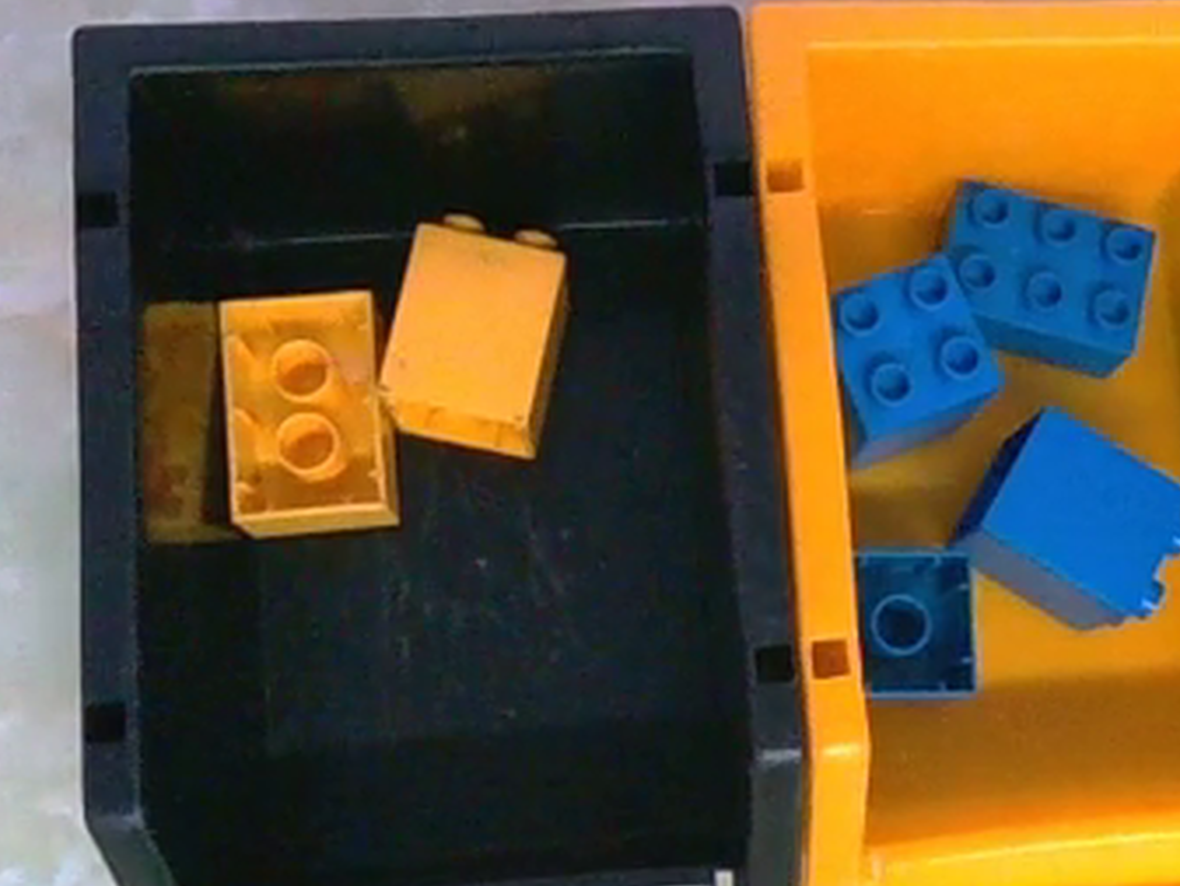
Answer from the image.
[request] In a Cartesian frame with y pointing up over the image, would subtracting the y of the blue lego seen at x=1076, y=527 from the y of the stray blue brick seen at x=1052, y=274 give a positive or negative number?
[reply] Positive.
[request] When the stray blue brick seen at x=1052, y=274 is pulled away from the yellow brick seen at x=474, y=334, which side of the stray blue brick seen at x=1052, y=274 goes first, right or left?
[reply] Right.
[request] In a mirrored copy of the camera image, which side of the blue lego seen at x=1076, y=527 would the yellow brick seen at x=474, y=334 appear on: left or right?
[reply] Right.
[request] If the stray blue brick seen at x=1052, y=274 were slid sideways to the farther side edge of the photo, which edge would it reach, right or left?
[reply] Left.
